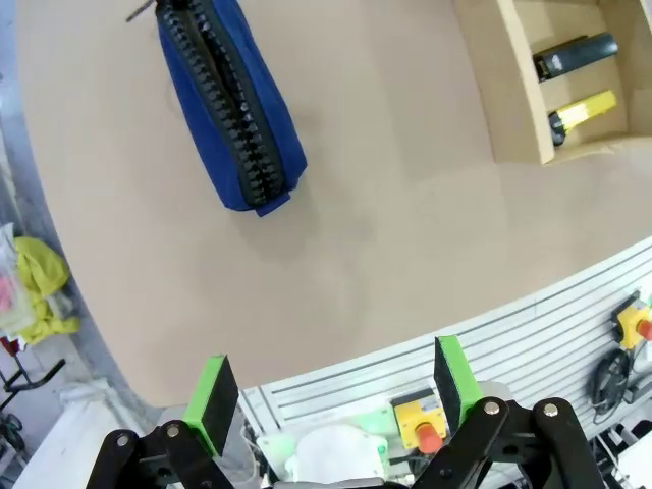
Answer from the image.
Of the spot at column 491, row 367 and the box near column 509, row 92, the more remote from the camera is the spot at column 491, row 367.
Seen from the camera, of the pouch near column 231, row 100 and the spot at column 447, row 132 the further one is the spot at column 447, row 132.
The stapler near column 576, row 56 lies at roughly 29.6 cm from the camera.
